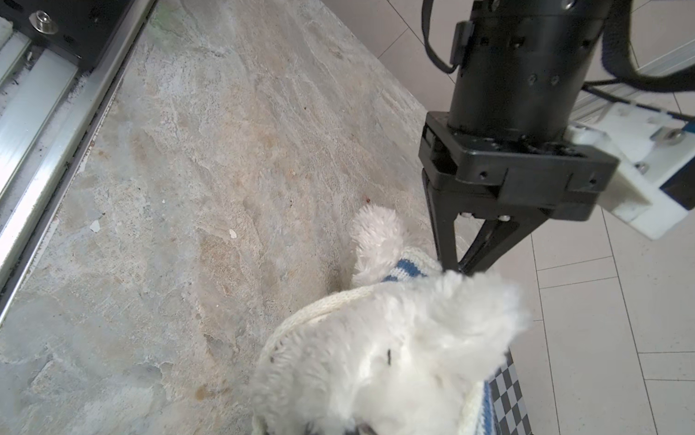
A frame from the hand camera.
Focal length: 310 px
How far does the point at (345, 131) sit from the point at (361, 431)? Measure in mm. 440 millimetres
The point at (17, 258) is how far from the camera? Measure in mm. 192 millimetres
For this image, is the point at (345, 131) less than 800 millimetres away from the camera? yep
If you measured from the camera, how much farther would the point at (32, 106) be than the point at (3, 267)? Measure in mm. 42 millimetres
